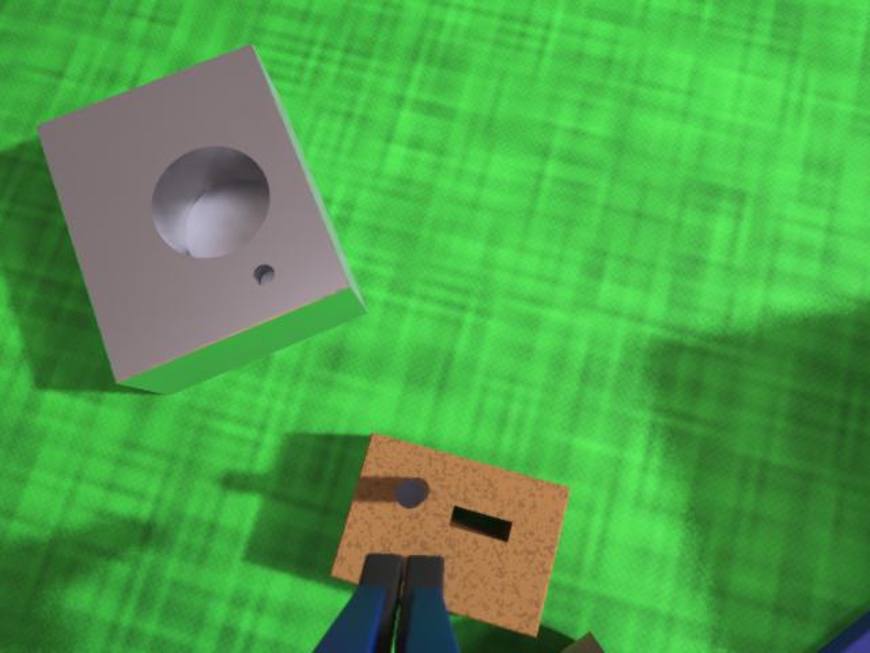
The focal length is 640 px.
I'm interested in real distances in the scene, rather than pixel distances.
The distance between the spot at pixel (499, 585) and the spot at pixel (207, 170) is 16.3 cm.
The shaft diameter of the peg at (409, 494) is 0.7 cm.
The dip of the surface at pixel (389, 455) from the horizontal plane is 0 deg.
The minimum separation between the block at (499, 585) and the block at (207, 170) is 4.2 cm.
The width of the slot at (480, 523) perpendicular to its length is 0.6 cm.
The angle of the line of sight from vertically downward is 12 deg.
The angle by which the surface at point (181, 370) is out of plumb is 0 deg.
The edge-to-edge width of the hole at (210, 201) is 3.7 cm.
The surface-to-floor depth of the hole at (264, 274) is 0.7 cm.
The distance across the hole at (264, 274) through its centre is 0.7 cm.
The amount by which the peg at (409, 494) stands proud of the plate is 2.4 cm.
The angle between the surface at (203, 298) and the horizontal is 0 deg.
